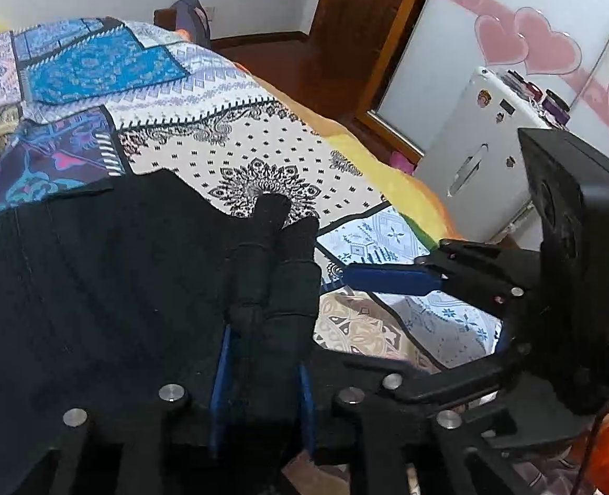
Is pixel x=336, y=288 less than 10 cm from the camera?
no
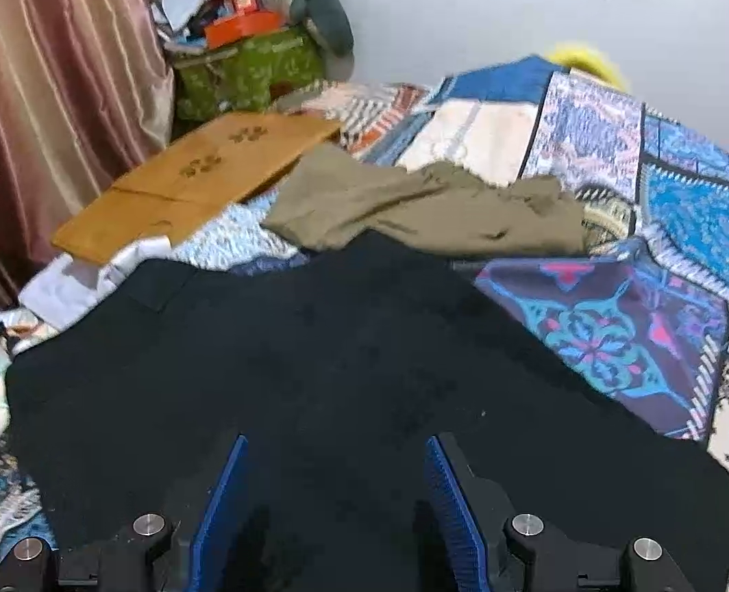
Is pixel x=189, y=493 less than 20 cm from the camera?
yes
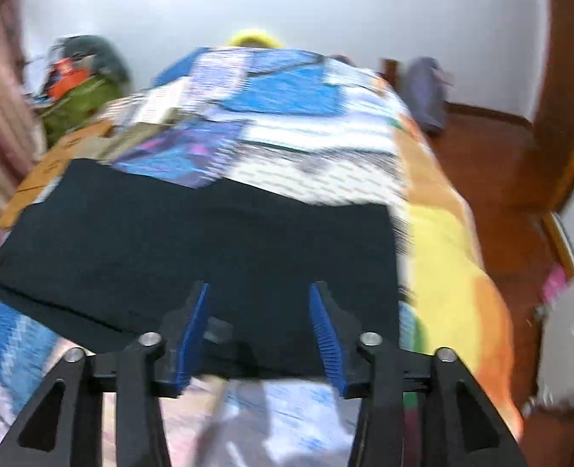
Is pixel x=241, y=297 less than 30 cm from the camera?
yes
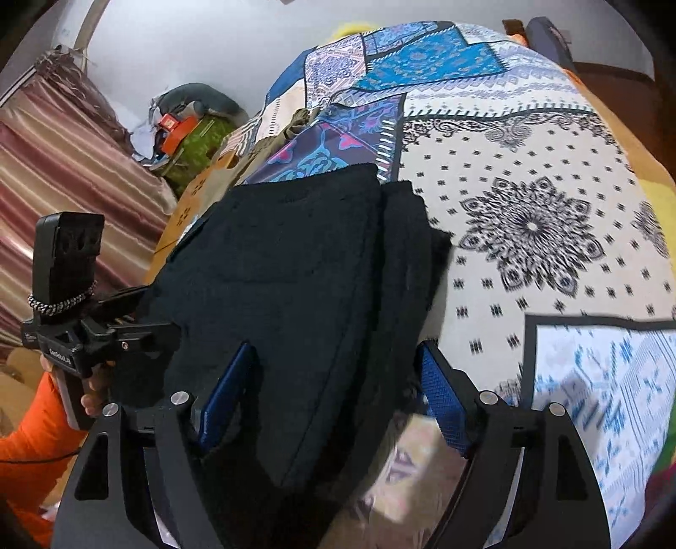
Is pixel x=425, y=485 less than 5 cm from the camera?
no
